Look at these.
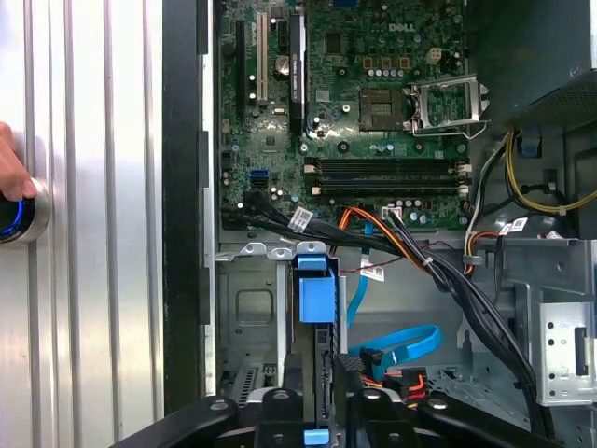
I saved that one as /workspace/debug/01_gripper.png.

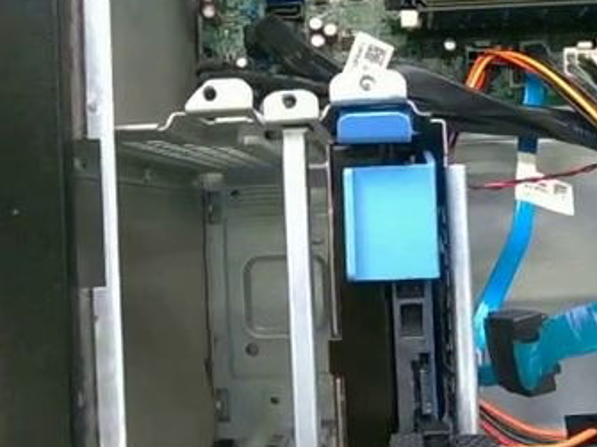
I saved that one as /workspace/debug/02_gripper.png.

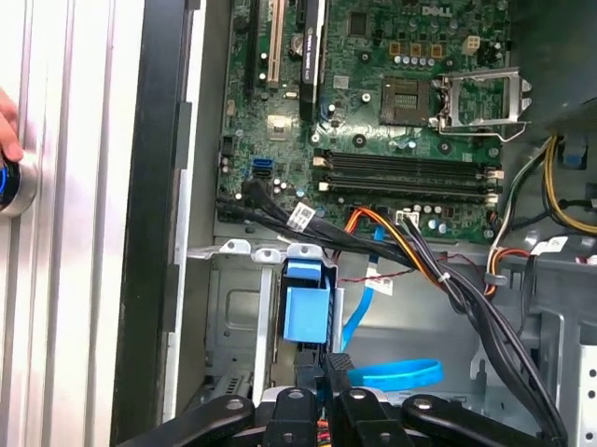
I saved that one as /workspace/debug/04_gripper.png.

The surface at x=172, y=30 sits seven inches from the camera.
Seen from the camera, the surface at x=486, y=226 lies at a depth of thirteen inches.
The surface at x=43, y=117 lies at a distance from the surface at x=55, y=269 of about six inches.
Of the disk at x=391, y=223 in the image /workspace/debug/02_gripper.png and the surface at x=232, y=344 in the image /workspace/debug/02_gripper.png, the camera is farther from the surface at x=232, y=344 in the image /workspace/debug/02_gripper.png.
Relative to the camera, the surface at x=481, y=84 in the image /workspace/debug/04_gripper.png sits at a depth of thirteen inches.
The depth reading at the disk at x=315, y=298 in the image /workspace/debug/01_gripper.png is nine inches.
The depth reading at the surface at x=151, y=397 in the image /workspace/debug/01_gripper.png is fifteen inches.
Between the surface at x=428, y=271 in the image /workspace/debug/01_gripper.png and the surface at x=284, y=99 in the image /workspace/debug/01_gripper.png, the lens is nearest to the surface at x=428, y=271 in the image /workspace/debug/01_gripper.png.
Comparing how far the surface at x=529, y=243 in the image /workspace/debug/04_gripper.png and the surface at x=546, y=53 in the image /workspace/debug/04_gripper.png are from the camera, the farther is the surface at x=529, y=243 in the image /workspace/debug/04_gripper.png.
